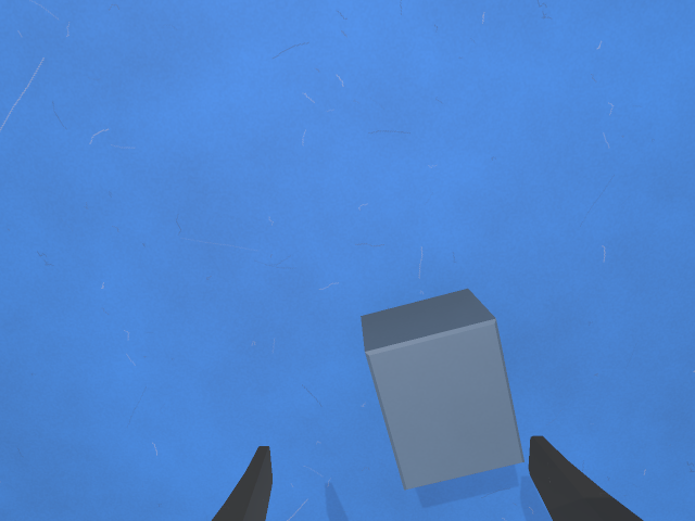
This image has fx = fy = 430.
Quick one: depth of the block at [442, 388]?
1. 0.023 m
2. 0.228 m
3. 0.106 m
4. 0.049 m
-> 3. 0.106 m
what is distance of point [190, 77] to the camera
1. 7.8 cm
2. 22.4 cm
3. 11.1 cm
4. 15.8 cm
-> 3. 11.1 cm
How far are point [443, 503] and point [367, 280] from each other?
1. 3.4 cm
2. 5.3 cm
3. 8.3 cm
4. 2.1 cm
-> 3. 8.3 cm
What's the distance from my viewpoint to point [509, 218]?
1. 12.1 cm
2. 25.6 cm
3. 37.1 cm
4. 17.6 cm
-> 1. 12.1 cm
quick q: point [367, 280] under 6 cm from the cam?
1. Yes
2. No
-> 2. No
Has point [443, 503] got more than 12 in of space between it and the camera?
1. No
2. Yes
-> 1. No
